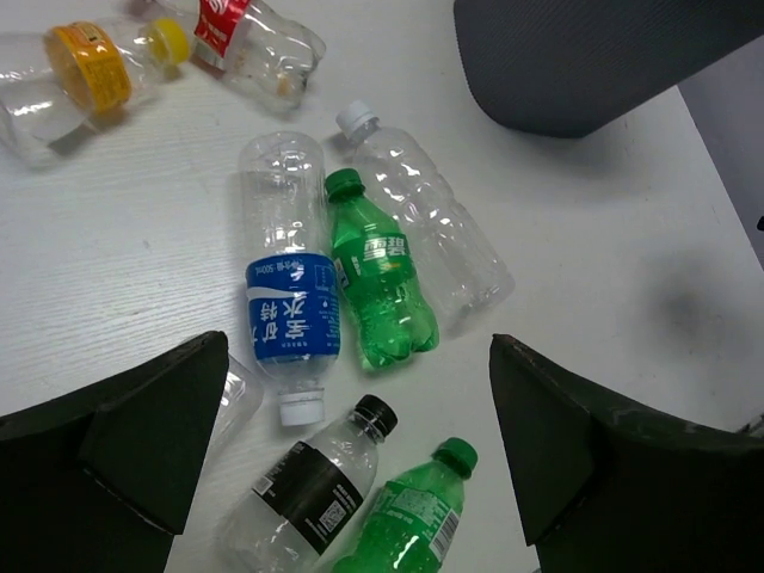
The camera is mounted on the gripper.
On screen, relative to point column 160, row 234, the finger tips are lower.
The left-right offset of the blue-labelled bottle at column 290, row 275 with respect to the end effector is 51 millimeters left.
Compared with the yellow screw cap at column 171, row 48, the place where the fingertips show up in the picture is lower.
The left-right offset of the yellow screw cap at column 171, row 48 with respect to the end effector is 151 millimeters left.
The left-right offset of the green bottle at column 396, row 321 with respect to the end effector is 22 millimeters right.
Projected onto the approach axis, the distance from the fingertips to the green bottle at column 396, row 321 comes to 125 millimeters.
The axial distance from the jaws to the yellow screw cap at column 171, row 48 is 286 millimeters.
